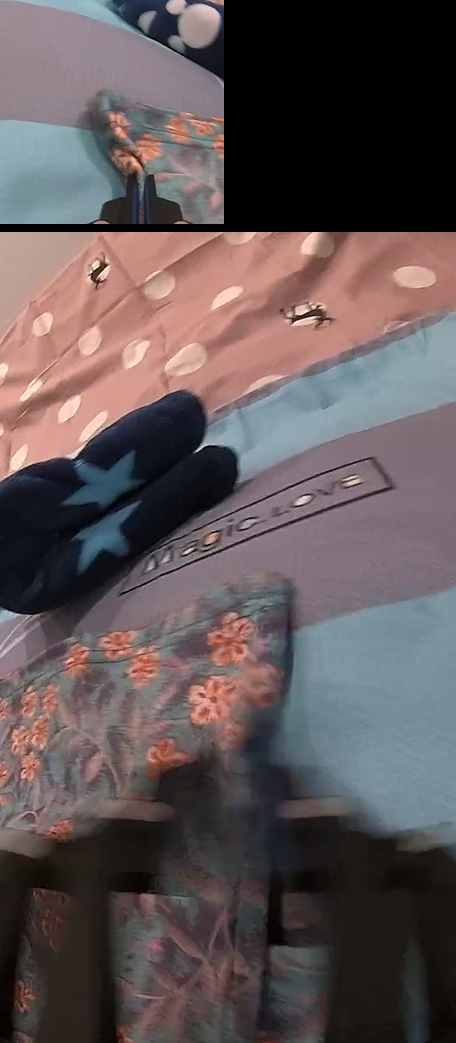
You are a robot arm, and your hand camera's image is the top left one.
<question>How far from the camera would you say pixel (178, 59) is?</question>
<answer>25.3 centimetres</answer>
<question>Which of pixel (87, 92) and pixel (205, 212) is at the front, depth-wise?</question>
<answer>Pixel (205, 212)</answer>
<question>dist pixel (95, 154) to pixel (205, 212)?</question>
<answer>7.7 centimetres</answer>
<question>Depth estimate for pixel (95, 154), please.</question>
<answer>13.5 centimetres</answer>
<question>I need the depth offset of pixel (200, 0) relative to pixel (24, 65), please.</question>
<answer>12.5 centimetres</answer>
